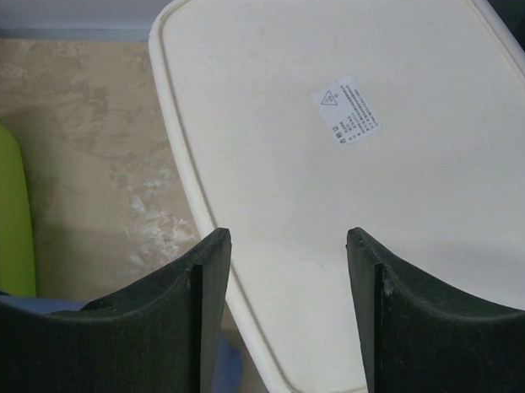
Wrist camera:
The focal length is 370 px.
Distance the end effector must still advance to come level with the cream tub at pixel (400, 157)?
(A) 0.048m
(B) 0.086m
(B) 0.086m
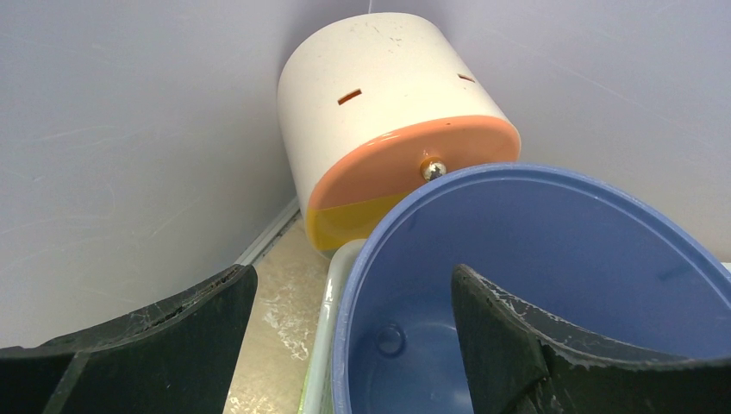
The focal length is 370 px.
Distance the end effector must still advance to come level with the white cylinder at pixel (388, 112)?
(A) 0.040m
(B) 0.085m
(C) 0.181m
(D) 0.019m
(C) 0.181m
